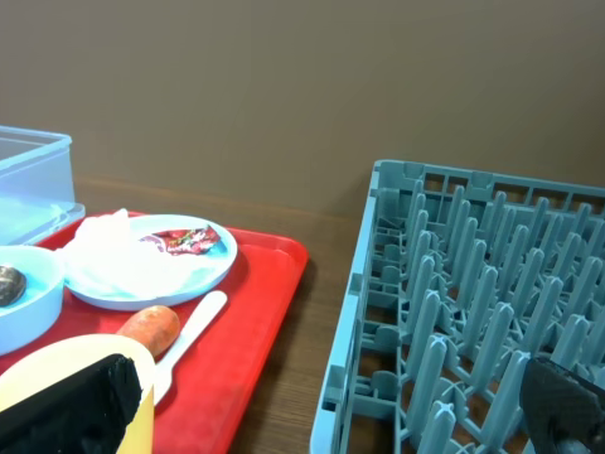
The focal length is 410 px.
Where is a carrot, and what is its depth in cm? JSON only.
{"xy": [150, 327], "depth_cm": 32.0}
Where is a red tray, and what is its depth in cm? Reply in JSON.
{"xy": [201, 409], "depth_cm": 29.8}
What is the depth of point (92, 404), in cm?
7.8
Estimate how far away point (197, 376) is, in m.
0.324
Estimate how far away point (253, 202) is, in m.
0.657
